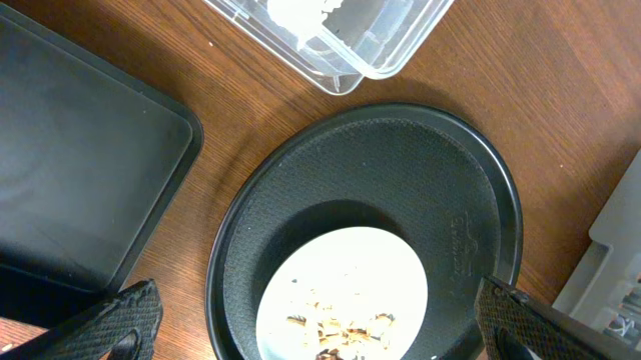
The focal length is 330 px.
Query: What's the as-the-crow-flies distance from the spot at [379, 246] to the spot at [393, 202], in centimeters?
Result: approximately 4.9 centimeters
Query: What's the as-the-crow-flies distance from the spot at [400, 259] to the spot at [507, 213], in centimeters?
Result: approximately 15.3 centimeters
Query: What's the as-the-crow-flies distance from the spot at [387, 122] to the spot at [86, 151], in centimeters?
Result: approximately 26.2 centimeters
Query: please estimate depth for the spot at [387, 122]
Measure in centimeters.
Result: approximately 32.5 centimeters
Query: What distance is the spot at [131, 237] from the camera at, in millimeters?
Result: approximately 273 millimeters
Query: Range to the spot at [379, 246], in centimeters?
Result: approximately 33.6 centimeters
